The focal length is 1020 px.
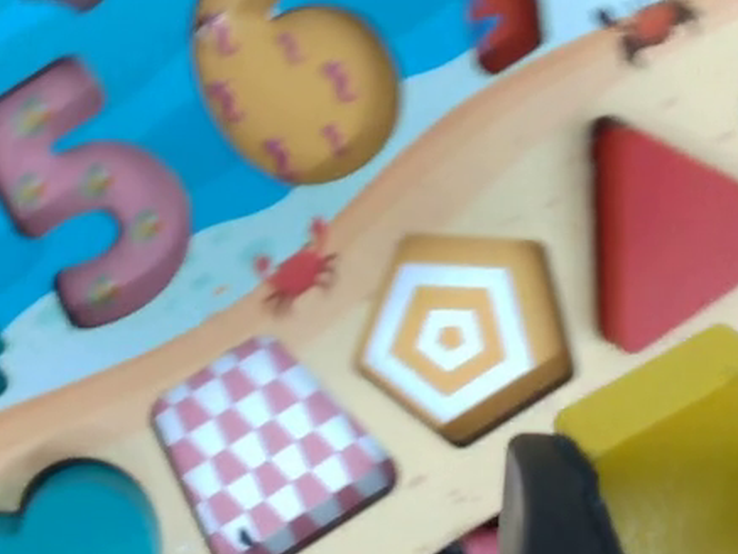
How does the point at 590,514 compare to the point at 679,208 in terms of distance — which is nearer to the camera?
the point at 590,514

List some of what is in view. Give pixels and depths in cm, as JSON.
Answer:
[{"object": "checked square", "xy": [271, 455], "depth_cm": 17.9}, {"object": "red triangle", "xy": [681, 235], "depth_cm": 17.8}]

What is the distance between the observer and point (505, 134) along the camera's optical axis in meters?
0.174

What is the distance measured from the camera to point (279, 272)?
175mm

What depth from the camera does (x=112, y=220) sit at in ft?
0.560

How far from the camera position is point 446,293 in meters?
0.178

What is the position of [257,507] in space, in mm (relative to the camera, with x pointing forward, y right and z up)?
(180, -19, -40)

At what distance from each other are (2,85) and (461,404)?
0.308 feet

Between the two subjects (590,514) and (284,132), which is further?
(284,132)

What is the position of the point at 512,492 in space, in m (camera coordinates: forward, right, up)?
(0.109, 0.015, -0.022)

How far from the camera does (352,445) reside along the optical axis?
0.591ft

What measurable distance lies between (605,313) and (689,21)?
0.052 metres

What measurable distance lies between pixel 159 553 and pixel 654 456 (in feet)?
0.316

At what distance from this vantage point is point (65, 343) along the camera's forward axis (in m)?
0.174

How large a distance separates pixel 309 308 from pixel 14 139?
2.22 inches

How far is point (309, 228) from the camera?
0.574 feet

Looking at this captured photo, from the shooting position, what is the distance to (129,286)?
0.172 meters
